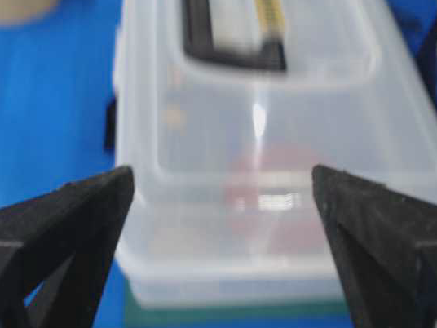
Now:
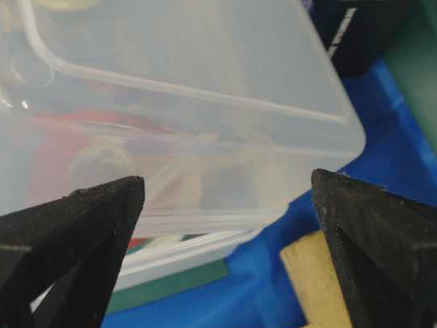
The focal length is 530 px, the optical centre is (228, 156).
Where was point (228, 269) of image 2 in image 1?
hidden
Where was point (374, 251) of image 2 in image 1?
on the gripper
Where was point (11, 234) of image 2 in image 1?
on the gripper
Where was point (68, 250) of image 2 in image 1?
on the gripper
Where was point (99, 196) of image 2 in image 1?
on the gripper
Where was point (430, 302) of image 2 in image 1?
on the gripper
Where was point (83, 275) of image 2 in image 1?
on the gripper
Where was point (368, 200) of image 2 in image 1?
on the gripper
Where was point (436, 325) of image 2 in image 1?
on the gripper
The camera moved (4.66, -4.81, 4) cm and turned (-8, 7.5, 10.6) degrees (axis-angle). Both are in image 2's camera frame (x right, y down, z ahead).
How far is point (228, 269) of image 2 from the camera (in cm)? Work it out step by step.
In image 1: hidden, so can't triangulate
Depth by eye ~ 35.2 cm
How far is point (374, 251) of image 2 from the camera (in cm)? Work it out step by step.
In image 1: it moves with the camera, so can't triangulate
Depth by eye ~ 10.7 cm
